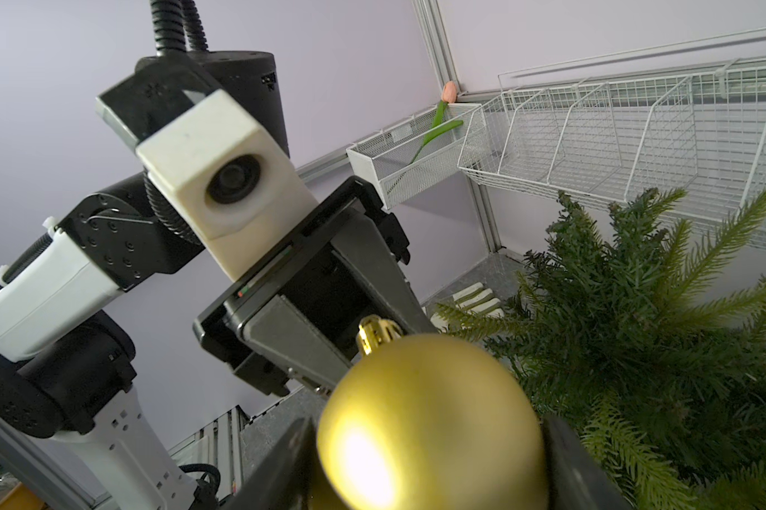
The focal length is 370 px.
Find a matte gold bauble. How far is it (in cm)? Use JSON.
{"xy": [428, 480], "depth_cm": 6.9}
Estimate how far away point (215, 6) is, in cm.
66.7
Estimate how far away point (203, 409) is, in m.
0.796
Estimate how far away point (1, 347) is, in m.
0.308
